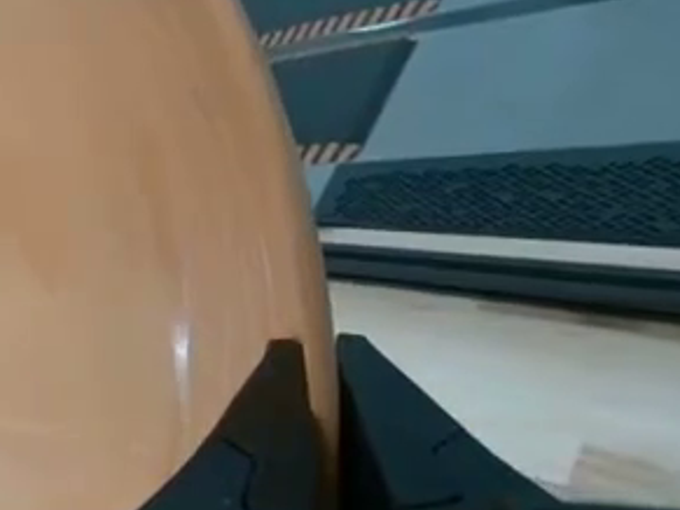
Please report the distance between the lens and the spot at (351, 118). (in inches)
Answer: 96.2 inches
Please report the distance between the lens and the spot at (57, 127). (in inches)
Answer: 5.8 inches
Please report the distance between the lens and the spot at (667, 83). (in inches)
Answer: 71.8 inches
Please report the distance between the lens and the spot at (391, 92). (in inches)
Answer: 94.6 inches
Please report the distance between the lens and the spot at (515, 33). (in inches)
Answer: 88.4 inches
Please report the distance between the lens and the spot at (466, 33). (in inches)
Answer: 93.6 inches
